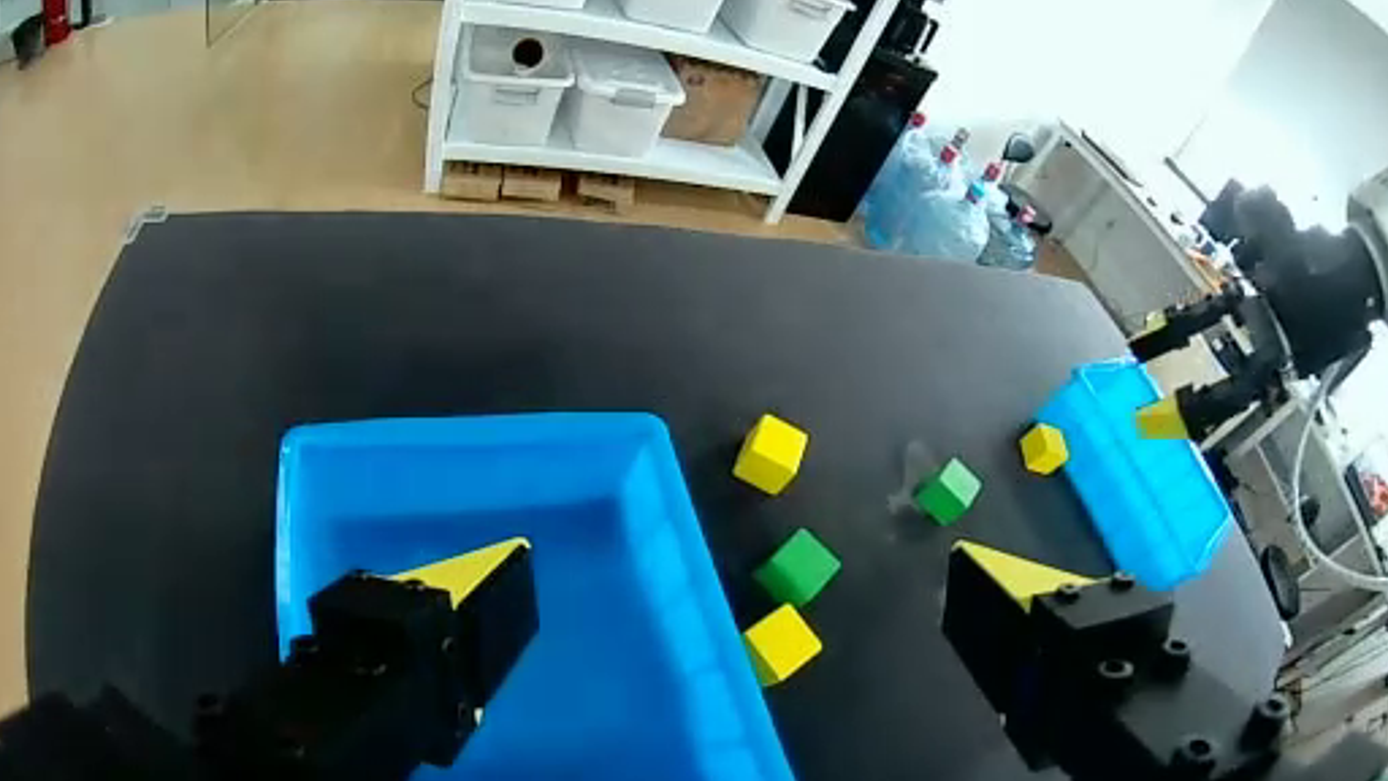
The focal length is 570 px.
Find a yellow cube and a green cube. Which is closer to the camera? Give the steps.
Yellow cube: at (771, 459), depth ≈ 31.7 cm
Green cube: at (801, 568), depth ≈ 27.8 cm
Depths: 27.8 < 31.7
Closer to the camera: green cube
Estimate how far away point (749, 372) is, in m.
0.395
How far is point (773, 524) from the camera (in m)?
0.321
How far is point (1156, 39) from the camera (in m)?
2.170
